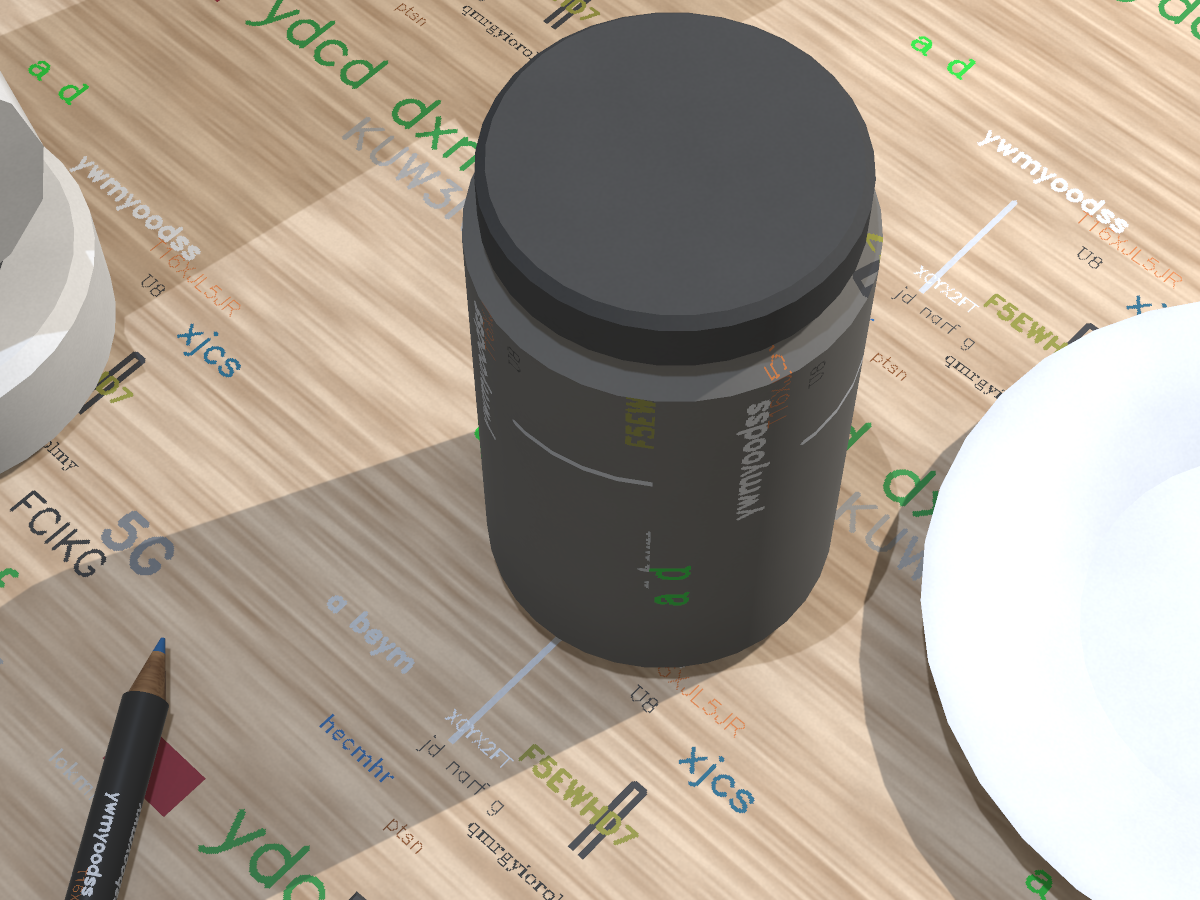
how far apart pixel (343, 302) and the jar at (668, 330)
A. 37 cm B. 76 cm C. 18 cm
Answer: C
What depth does the camera see the jar at (668, 330) at?
A. 40 cm B. 24 cm
Answer: A
I'd like the distance from the camera to pixel (626, 535).
A. 31 cm B. 46 cm C. 20 cm D. 13 cm
Answer: B
Kindly provide the distance between pixel (461, 341) and pixel (642, 714).
A. 3 cm B. 11 cm C. 6 cm
Answer: B
Please determine how far apart pixel (870, 350) and pixel (768, 619) are.
A. 15 cm B. 9 cm
Answer: B
What distance is pixel (1105, 855) from the camera at?
A. 48 cm B. 34 cm C. 17 cm D. 24 cm
Answer: A
